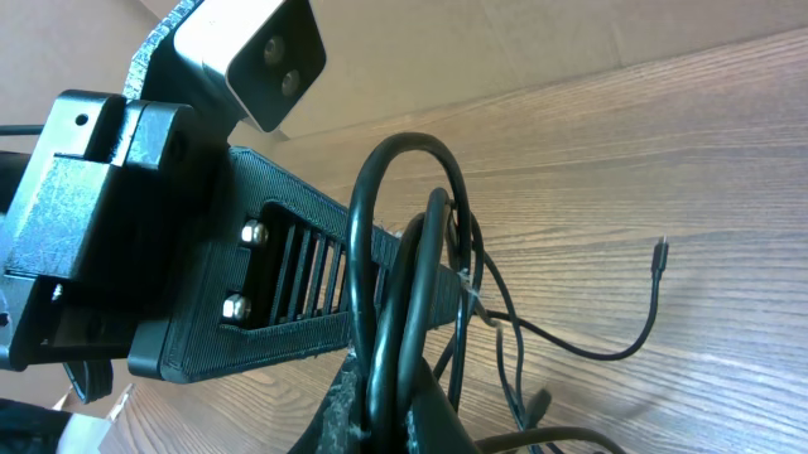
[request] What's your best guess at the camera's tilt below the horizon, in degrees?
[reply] 41
